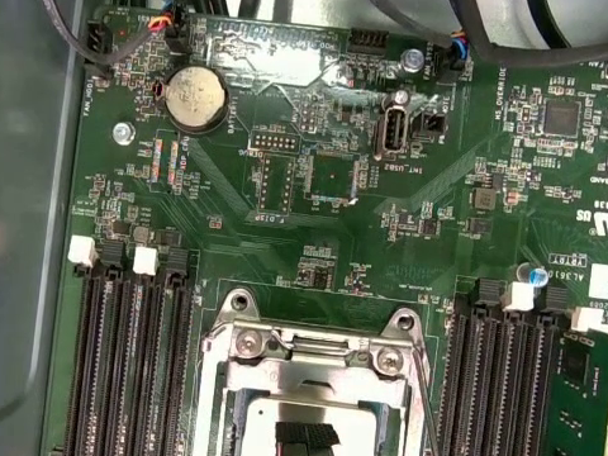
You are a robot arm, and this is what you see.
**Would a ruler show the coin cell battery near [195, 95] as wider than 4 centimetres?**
No

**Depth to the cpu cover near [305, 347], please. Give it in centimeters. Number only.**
16.4

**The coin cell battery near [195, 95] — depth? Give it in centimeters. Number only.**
16.5

